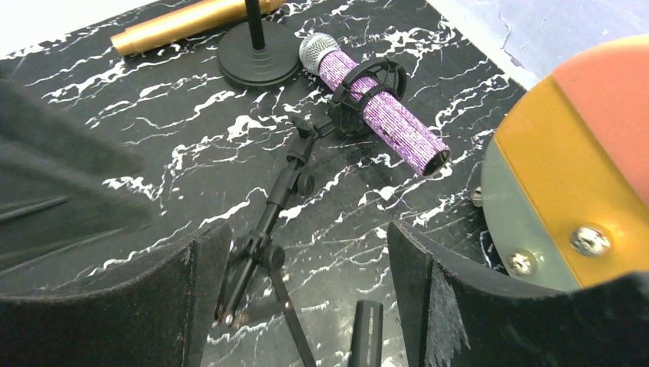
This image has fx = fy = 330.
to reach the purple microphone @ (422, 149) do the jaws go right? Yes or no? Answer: Yes
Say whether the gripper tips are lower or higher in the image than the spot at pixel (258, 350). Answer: Higher
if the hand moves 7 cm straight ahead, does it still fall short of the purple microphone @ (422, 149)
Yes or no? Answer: Yes
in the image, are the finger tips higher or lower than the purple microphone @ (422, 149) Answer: Lower
